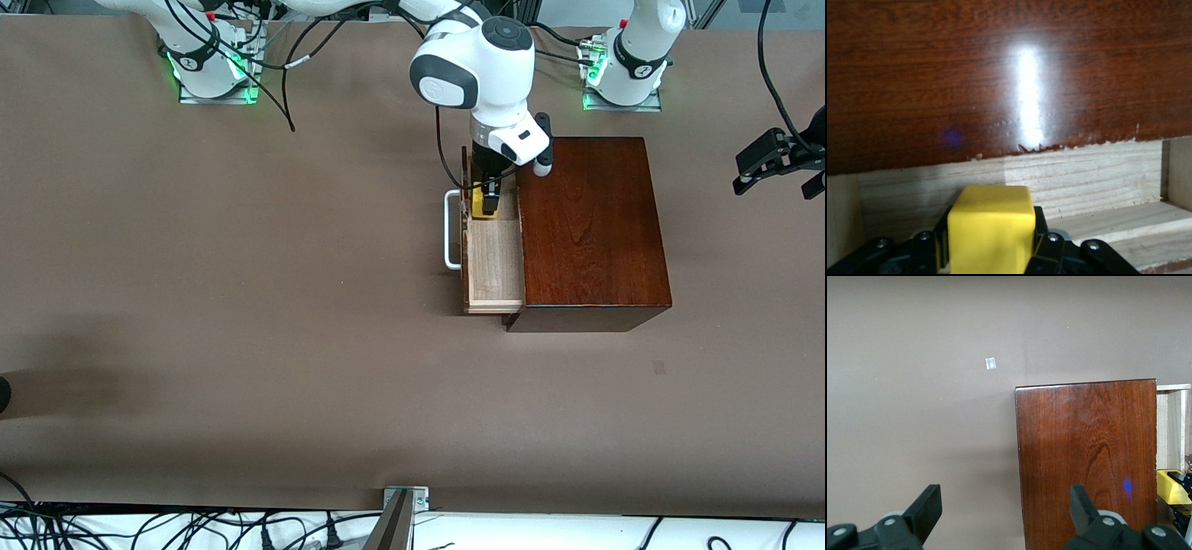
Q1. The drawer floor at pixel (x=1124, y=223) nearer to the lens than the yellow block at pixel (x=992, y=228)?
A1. No.

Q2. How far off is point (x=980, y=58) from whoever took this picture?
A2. ~0.107m.

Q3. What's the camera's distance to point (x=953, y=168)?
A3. ~0.196m.

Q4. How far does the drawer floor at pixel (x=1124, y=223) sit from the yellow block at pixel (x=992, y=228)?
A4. ~0.145m.

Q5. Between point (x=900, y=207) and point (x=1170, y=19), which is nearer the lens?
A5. Point (x=1170, y=19).

